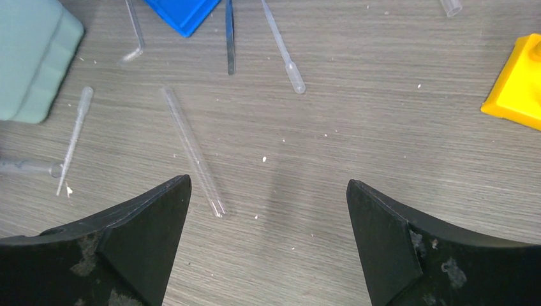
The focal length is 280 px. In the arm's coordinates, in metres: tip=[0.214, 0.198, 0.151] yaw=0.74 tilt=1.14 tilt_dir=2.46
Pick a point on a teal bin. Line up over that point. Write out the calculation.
Teal bin: at (42, 30)
Going straight down, the gripper lands at: (311, 201)
Gap right in the image ≈ -0.337 m
Gap up in the image ≈ 0.224 m
Image right, in the arm's axes = (cos(yaw), sin(yaw)) = (cos(0.74), sin(0.74)) = (0.738, 0.674)
Image up, in the arm's axes = (-sin(yaw), cos(yaw)) = (-0.674, 0.738)
Move = gap right * image right + gap up * image up = -0.337 * (0.738, 0.674) + 0.224 * (-0.674, 0.738) = (-0.400, -0.062) m
Goal = tip + move = (0.214, 0.198) + (-0.400, -0.062) = (-0.186, 0.136) m
Distance to move = sqrt((-0.400)^2 + (-0.062)^2) = 0.405 m
Lined up before the move (within 0.02 m)? 0.405 >= 0.02, so no
